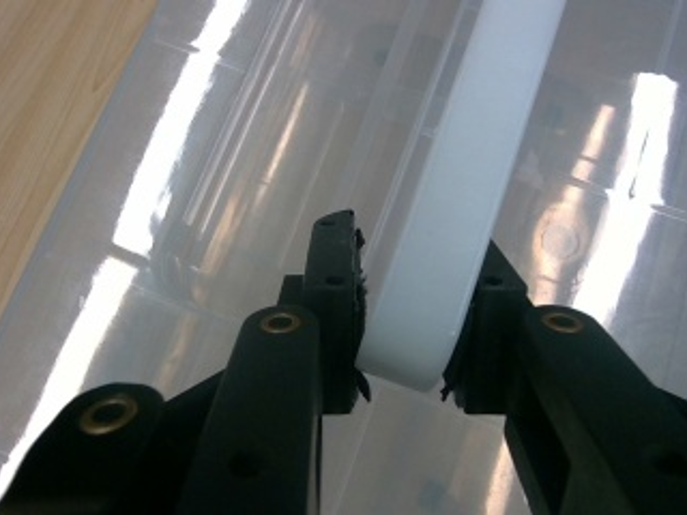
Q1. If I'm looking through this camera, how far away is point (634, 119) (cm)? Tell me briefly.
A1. I'd say 29.9 centimeters.

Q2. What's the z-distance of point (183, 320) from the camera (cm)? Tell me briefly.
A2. The camera is 29.2 centimeters from point (183, 320).

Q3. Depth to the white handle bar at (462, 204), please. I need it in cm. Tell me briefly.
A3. Its depth is about 8.8 centimeters.

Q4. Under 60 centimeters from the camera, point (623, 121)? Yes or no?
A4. yes

